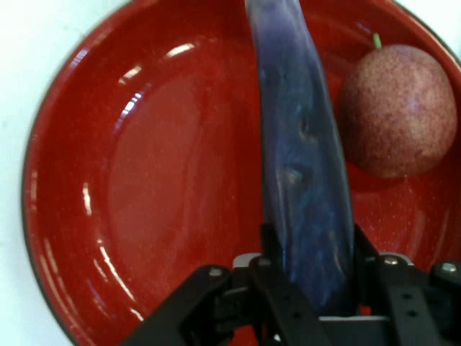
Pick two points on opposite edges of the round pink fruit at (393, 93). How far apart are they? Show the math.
True size ≈ 6.8 cm
Endpoints: (386, 45), (407, 175)
Size in the image = sqrt((407 - 386)^2 + (175 - 45)^2) = 132 px
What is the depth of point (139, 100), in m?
0.270
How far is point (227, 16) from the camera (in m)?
0.267
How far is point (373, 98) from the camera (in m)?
0.207
